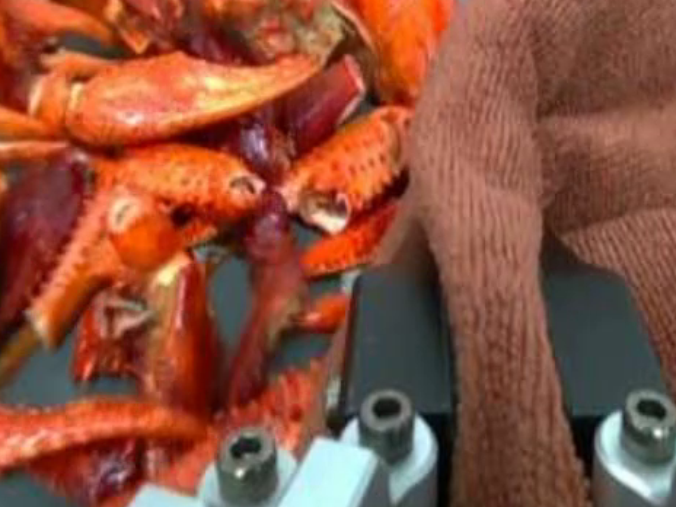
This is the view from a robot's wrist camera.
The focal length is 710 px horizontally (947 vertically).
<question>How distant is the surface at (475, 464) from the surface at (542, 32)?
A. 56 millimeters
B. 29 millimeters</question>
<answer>A</answer>
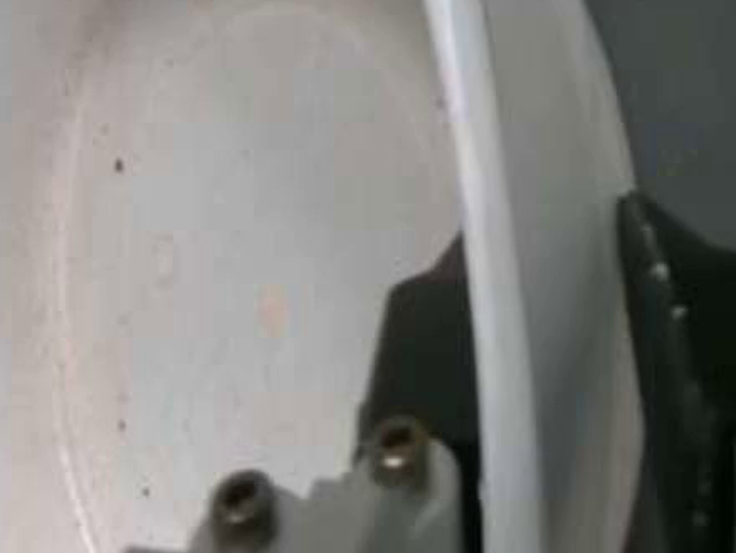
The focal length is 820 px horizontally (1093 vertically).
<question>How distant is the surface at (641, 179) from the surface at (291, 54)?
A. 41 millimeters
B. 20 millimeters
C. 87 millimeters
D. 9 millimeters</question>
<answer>C</answer>
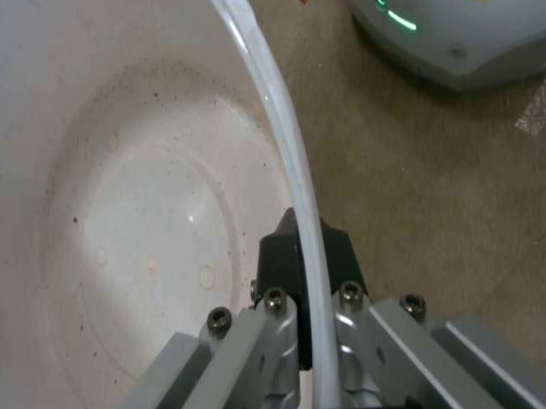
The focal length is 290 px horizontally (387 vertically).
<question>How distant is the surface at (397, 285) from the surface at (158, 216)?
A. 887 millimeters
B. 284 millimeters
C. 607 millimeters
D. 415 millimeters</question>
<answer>C</answer>
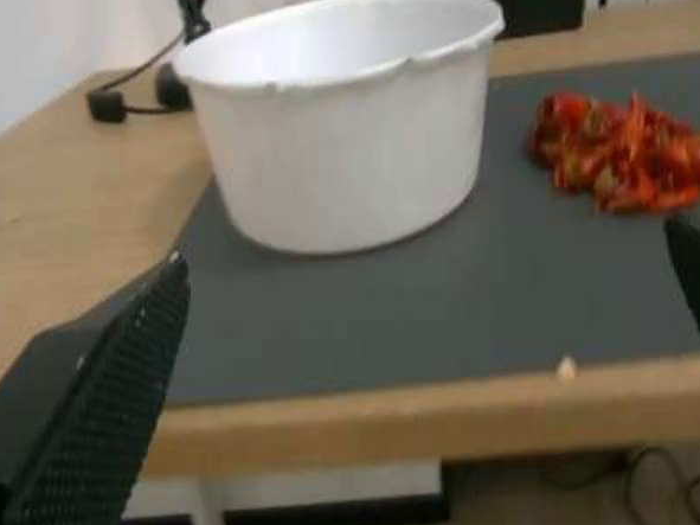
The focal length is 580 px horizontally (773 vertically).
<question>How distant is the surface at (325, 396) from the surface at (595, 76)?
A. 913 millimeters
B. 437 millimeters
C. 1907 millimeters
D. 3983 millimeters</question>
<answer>B</answer>
